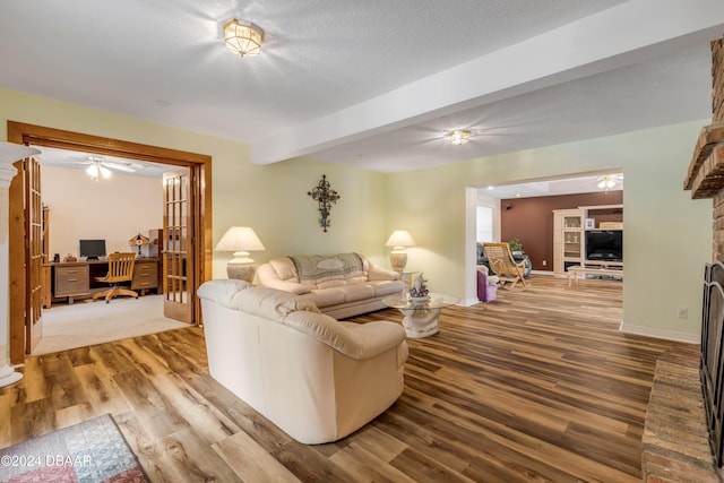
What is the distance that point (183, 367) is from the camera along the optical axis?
119 inches

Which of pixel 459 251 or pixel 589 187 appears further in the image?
pixel 589 187

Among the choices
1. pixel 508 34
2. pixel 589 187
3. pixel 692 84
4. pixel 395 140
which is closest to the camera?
pixel 508 34

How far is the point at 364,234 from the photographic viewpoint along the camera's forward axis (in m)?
6.41

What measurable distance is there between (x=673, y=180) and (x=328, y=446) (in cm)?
463

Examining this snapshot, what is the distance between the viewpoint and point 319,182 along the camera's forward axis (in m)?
5.63

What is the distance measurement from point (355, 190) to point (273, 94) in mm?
3298

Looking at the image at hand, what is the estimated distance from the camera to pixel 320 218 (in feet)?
18.6

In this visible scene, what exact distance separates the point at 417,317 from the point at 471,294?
7.12 feet

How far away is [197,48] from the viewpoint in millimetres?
2275

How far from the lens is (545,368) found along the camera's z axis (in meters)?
2.96

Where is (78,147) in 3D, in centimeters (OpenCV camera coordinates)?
(-307, -102, 354)

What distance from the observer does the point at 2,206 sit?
2.69 m

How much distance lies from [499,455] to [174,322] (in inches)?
169

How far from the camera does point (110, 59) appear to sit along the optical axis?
95.6 inches

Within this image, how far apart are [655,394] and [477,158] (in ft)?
13.8

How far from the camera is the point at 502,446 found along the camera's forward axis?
1866mm

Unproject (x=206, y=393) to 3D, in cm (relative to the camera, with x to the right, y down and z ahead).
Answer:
(-120, 117, 251)

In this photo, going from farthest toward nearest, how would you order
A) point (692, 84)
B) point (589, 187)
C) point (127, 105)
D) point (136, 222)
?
point (589, 187), point (136, 222), point (127, 105), point (692, 84)

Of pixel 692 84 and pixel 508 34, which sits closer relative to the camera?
pixel 508 34

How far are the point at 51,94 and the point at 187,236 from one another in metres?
2.01

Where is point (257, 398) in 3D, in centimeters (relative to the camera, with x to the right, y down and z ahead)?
(-71, 107, 222)

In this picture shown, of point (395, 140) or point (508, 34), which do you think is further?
point (395, 140)
